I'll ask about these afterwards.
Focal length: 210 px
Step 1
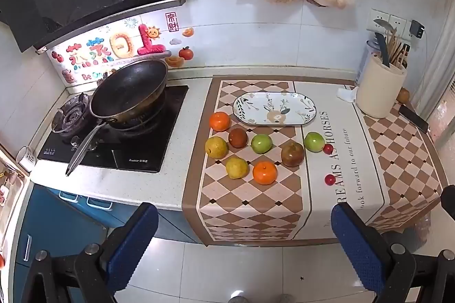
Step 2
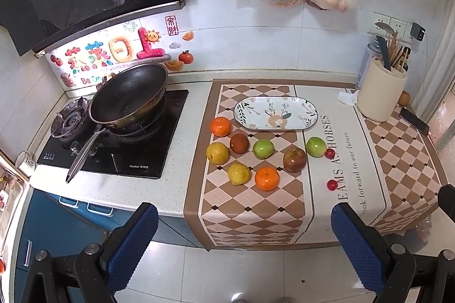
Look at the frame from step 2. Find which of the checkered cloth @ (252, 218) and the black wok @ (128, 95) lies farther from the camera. the black wok
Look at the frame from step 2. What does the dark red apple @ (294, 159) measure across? It's about 6.4 centimeters across.
